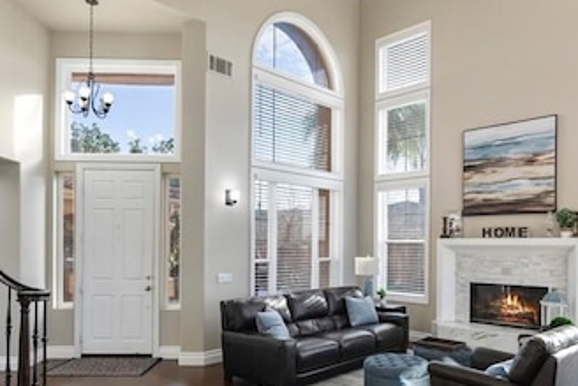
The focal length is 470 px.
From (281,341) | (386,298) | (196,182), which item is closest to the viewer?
(281,341)

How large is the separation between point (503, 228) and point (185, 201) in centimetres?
411

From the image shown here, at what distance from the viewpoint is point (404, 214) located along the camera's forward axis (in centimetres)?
733

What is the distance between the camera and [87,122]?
6391mm

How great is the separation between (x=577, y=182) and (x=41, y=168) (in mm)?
6585

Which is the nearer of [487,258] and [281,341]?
[281,341]

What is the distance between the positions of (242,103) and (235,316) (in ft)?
9.20

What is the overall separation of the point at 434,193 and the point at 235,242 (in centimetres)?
303

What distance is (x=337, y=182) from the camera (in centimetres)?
761

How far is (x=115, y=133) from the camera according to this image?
6401 mm

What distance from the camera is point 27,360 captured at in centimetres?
310

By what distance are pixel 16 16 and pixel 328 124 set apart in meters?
4.34

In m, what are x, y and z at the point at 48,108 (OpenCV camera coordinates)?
(-3.06, -1.03, 6.30)

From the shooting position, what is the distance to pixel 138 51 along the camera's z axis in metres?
6.56

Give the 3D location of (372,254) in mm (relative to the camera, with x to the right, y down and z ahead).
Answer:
(1364, 1036, 7535)

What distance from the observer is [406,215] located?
287 inches

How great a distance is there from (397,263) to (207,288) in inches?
126

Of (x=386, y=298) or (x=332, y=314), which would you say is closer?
(x=332, y=314)

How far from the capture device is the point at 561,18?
19.7ft

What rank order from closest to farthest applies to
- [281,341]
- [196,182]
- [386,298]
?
[281,341] → [196,182] → [386,298]

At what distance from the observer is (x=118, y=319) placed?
6004 millimetres

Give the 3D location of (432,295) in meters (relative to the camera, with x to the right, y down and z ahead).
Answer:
(2.14, 1.54, 6.78)
